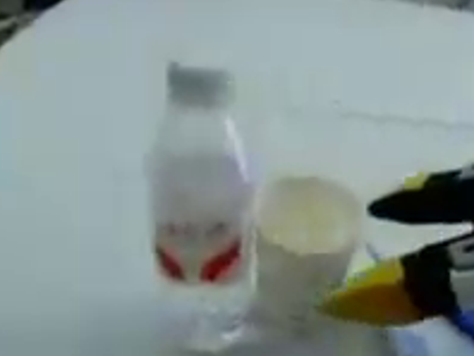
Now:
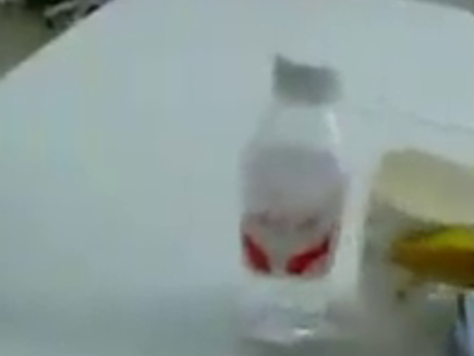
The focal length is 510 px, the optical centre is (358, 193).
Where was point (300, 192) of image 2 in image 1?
[206, 198]
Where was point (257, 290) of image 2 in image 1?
[178, 298]
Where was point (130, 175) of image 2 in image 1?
[59, 192]
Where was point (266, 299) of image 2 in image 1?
[193, 306]
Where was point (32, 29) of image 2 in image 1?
out of view
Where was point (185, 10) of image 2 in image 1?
[114, 21]
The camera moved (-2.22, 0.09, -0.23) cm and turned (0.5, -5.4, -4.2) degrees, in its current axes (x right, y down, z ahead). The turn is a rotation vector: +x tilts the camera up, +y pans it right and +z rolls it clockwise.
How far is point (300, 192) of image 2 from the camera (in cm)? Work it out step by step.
Match in image 1: (206, 198)
Lens distortion: too large to triangulate
Depth ≈ 23.8 cm
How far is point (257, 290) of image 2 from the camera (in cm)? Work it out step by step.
Match in image 1: (178, 298)
Lens distortion: too large to triangulate
Depth ≈ 27.6 cm
